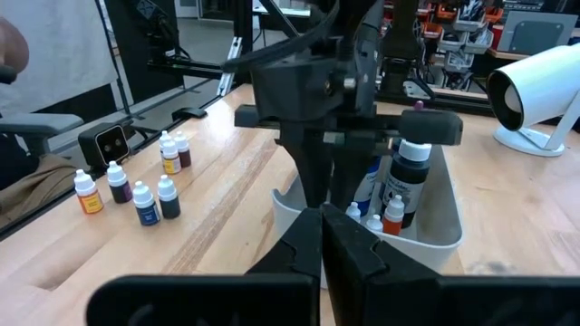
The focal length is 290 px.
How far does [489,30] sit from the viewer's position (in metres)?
1.871

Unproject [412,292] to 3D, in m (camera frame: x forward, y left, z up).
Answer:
(0.042, -0.017, -0.018)

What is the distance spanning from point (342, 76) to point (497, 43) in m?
2.282

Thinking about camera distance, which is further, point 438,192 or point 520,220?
point 520,220

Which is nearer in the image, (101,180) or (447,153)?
(101,180)

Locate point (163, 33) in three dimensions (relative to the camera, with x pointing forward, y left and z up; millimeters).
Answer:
(723, 317, 325)

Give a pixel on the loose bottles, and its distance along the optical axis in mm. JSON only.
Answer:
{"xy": [136, 192], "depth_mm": 282}

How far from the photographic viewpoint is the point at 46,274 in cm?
24.4

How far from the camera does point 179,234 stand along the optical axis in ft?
0.956

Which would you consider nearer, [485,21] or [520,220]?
[520,220]

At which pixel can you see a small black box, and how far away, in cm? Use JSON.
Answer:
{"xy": [107, 144], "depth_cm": 37.0}

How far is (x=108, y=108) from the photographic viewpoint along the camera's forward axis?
2.415 meters

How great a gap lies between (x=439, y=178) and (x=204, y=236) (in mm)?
237

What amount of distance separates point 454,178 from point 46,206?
503 millimetres

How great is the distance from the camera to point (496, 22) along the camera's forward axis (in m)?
1.865

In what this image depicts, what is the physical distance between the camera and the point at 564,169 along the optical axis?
0.441 m

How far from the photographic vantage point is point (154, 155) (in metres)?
0.419

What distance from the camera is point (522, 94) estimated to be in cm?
43.5

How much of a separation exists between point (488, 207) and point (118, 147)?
47.7cm

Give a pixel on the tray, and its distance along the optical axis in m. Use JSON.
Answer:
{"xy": [435, 225], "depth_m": 0.270}
